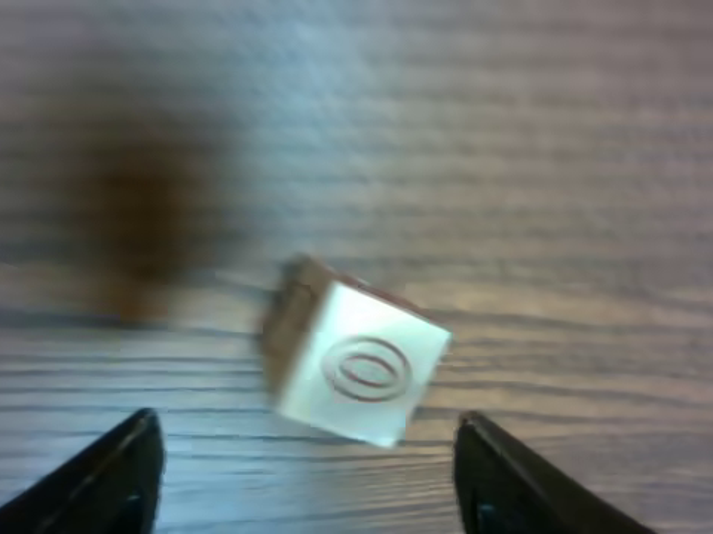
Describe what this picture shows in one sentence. A small block with oval rings on its pale face sits on a wood-grain surface, with two dark gripper tips at the bottom edge and a brown blur at the upper left.
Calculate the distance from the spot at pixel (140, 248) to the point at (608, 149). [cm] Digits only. 13.5
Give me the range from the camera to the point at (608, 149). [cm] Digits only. 15.0
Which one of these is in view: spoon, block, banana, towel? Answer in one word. Block
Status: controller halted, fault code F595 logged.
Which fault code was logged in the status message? The logged fault code is F595.
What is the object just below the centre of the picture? It is a small block with a pale face marked with oval rings.
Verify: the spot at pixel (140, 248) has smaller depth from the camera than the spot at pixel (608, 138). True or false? true
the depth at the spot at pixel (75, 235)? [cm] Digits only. 10.5
